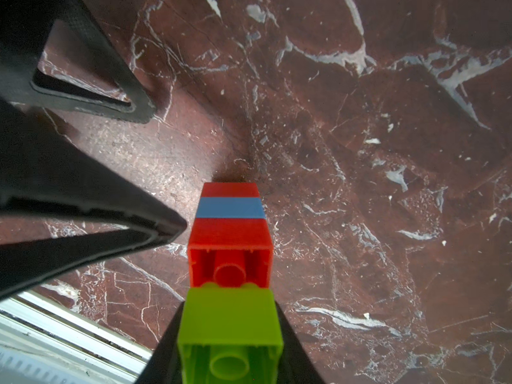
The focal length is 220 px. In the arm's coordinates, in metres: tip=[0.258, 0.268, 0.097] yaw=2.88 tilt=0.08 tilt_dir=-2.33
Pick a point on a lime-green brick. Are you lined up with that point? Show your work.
Lime-green brick: at (229, 338)
Where the gripper would land: (229, 311)
Error right in the image ≈ -0.001 m
Error up in the image ≈ 0.019 m, ignoring height (the point only appears below the landing spot because of the viewpoint)
Image right, in the arm's axes = (cos(yaw), sin(yaw)) = (cos(2.88), sin(2.88)) = (-0.966, 0.259)
Image up, in the arm's axes = (-sin(yaw), cos(yaw)) = (-0.259, -0.966)
Move = error right · image right + error up · image up = -0.001 · (-0.966, 0.259) + 0.019 · (-0.259, -0.966) = (-0.004, -0.019) m
New position = tip + move = (0.258, 0.268) + (-0.004, -0.019) = (0.254, 0.249) m
Length of the move = √((-0.004)² + (-0.019)²) = 0.019 m
Lined up (within 0.02 m)? 0.019 < 0.02, so yes
